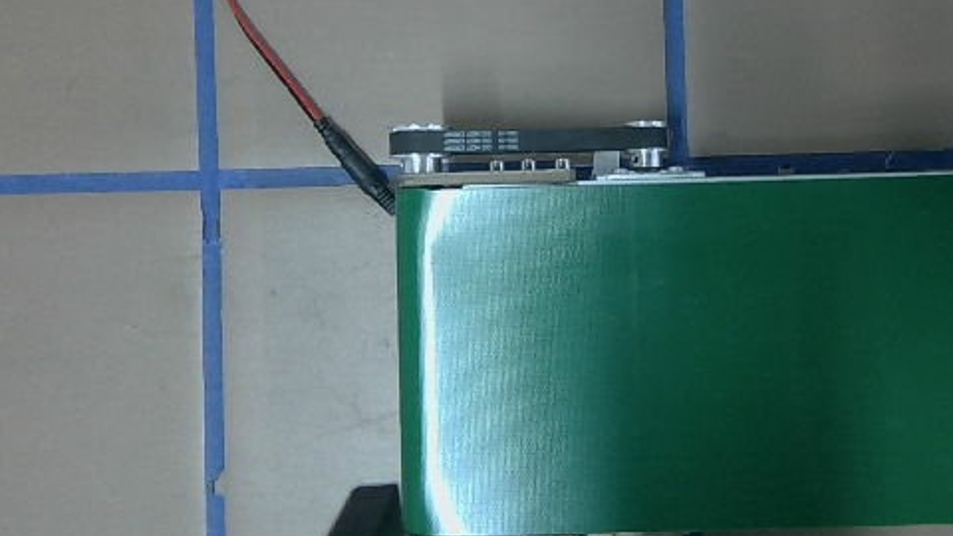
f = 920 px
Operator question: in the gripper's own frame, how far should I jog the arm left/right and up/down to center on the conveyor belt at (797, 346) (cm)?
right: 6.7, down: 4.3
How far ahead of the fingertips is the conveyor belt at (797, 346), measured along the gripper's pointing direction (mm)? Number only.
229
